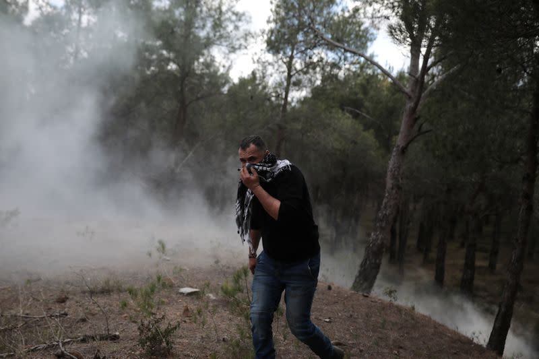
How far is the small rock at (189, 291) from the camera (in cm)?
570.7
